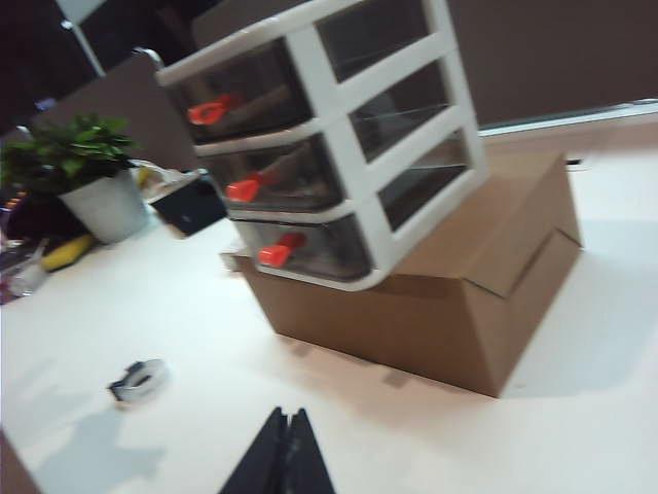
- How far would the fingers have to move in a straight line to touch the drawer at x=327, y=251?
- about 20.2 centimetres
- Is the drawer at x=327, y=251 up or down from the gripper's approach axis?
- down
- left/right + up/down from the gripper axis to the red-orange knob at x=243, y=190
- left by 5.4 centimetres, down by 4.5 centimetres
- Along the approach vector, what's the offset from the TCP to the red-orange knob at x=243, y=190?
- about 21.0 centimetres
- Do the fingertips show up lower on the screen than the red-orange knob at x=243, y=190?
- yes
